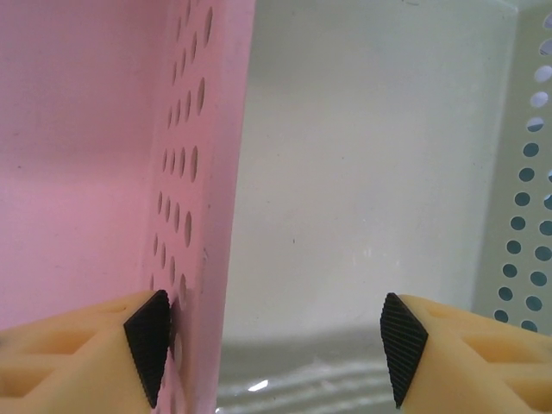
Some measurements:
Q: distance between pixel (456, 379) and pixel (424, 109) (inches)?
6.2

what is distance of pixel (319, 254) to the camera
Answer in inches.
6.7

Does the camera see pixel (469, 59) from a shorter distance than pixel (266, 228)?
No

If I drew a straight line from pixel (319, 254) to pixel (410, 359), how long would it be (inches)?
3.5

Tell me how far into the scene pixel (410, 359) sits, measured from the camera. Answer in inches.
3.2

How far is pixel (91, 51) from where the picture was taken (inches)?
4.7

Compute the depth of pixel (456, 379) in camera coordinates. Answer in inches.
2.4

